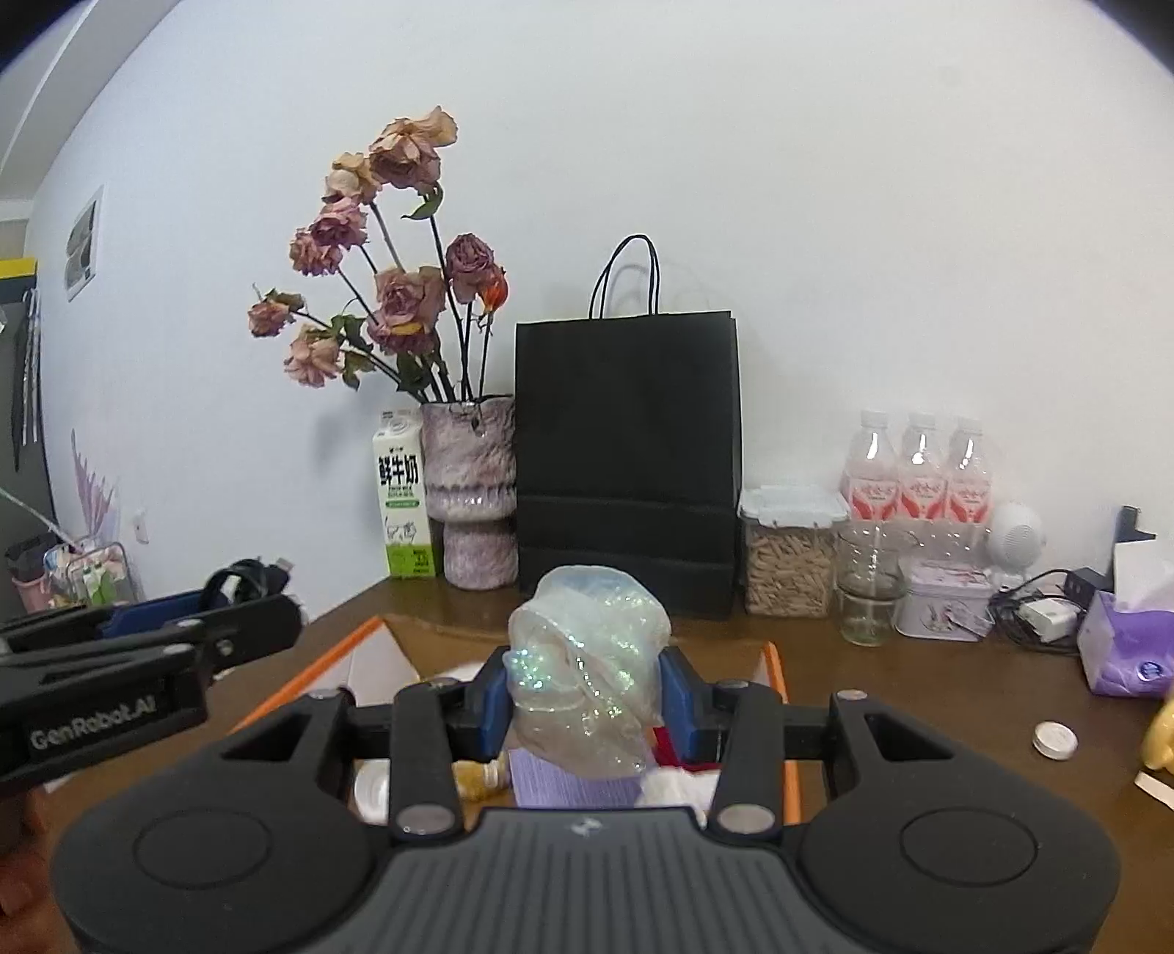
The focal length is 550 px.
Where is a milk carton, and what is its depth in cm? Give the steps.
Pixel: (403, 503)
Edges: (393, 411), (412, 577)
Size in pixels = √((412 − 393)² + (577 − 411)²) = 167 px
Actual size ≈ 23.4 cm
Distance = focal length × actual size / size in pixels = 550 × 23.4 / 167 = 77.1 cm
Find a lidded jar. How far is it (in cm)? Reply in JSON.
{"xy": [792, 550], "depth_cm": 54.8}
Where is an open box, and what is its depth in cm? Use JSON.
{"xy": [774, 660], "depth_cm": 35.7}
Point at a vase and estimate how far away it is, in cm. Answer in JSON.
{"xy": [469, 492], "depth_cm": 64.8}
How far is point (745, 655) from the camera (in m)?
0.390
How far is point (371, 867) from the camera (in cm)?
4.6
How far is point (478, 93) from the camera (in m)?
0.606
